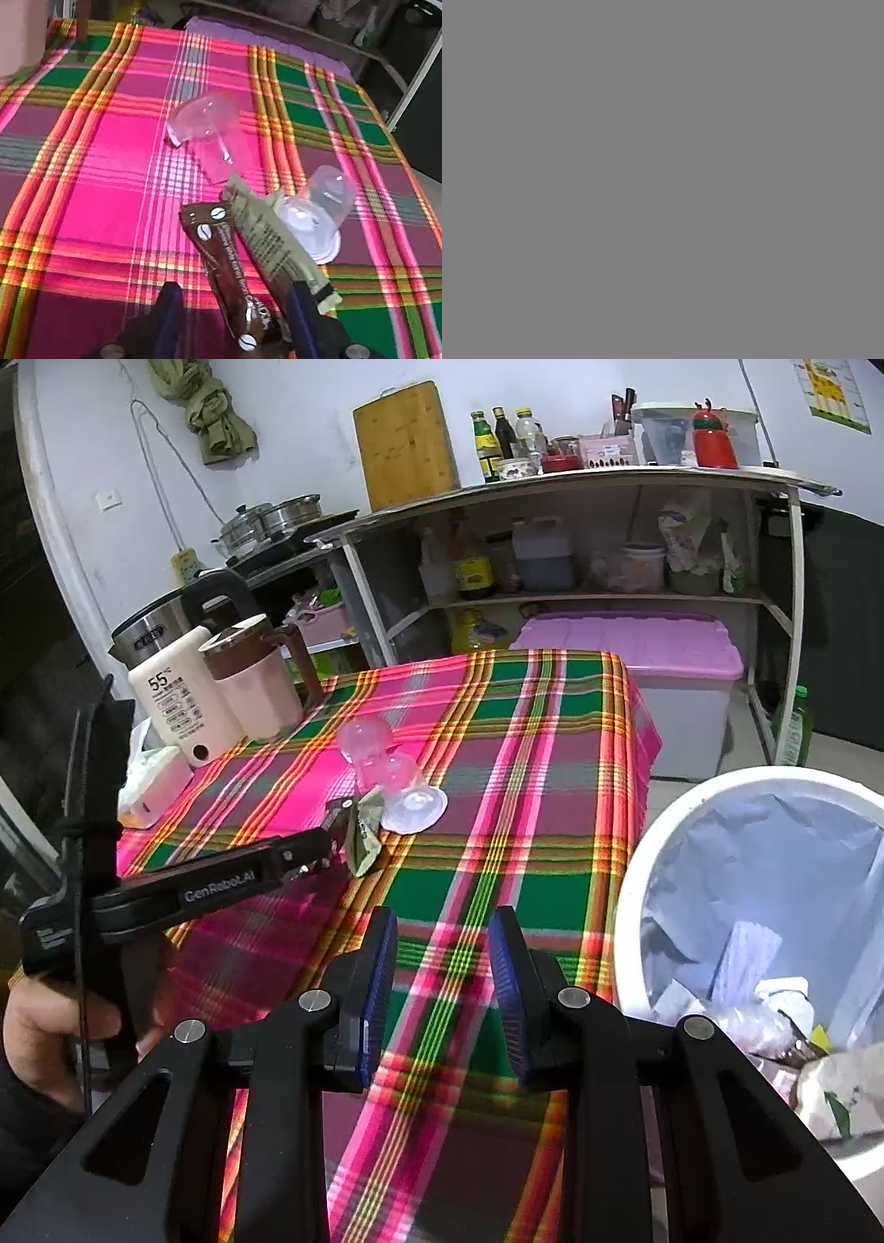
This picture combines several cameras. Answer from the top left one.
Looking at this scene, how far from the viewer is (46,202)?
0.15 m

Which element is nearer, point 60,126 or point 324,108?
point 60,126

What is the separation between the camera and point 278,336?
11.5 centimetres

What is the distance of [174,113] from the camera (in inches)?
7.21

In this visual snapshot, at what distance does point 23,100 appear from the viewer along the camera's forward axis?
0.20m

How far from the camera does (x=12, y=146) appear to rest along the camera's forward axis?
173 millimetres

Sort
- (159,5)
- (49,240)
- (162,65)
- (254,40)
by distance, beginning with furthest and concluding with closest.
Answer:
(159,5), (254,40), (162,65), (49,240)

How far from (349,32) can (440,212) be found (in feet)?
2.67

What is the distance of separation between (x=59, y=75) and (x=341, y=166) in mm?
238

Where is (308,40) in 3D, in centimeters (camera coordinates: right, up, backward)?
(29.6, 48.4, -103.0)

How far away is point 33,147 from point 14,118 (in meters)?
0.04

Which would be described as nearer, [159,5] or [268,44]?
[268,44]

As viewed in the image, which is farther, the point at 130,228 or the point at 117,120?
the point at 117,120

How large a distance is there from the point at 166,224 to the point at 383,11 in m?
1.24

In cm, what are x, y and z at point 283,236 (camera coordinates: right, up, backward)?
(2.8, -2.5, -14.2)

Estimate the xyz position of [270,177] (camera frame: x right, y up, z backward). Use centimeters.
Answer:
(3.1, 0.1, -20.7)

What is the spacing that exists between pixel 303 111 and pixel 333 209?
11.5cm

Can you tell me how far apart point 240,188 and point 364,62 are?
3.933 ft

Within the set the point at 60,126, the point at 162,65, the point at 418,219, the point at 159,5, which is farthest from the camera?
the point at 159,5

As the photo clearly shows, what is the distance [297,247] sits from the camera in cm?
13.9

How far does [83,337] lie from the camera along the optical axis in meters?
0.11

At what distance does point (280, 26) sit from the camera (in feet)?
3.30

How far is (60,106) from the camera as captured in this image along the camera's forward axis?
20.9cm
